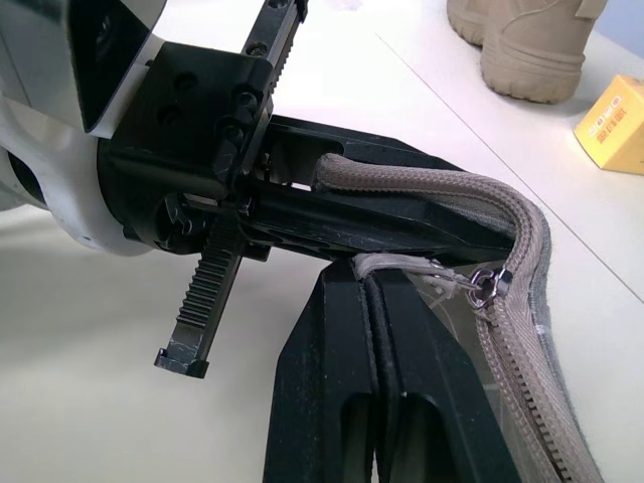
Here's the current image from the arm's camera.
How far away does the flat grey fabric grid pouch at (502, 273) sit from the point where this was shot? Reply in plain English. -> Along the camera's viewing axis, the flat grey fabric grid pouch at (502, 273) is 7.9 cm out.
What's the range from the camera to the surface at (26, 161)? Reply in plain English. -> The range from the camera to the surface at (26, 161) is 9.3 cm.
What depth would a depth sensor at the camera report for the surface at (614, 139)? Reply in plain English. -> The surface at (614, 139) is at a depth of 33.5 cm.
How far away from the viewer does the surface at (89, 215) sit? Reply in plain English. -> The depth at the surface at (89, 215) is 10.7 cm.
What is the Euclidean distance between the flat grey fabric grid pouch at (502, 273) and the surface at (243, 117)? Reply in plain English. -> The distance from the flat grey fabric grid pouch at (502, 273) to the surface at (243, 117) is 6.7 cm.
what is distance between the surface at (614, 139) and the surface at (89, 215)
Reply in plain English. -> In the real scene, the surface at (614, 139) and the surface at (89, 215) are separated by 39.7 cm, point to point.
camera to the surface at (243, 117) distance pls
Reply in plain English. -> Relative to the camera, the surface at (243, 117) sits at a depth of 9.3 cm.
